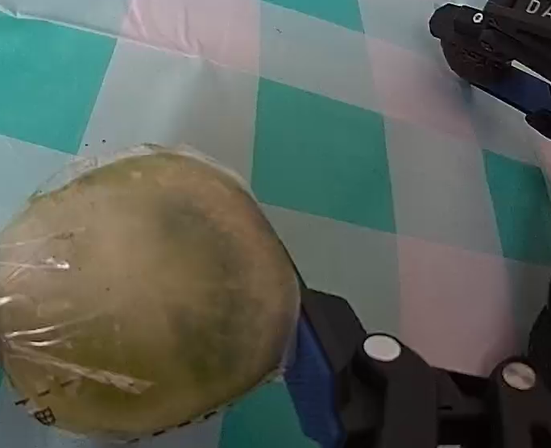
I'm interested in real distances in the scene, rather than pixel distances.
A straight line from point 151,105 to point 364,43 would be 5 inches long.
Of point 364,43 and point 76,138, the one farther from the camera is point 364,43.
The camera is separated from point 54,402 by 3 inches.
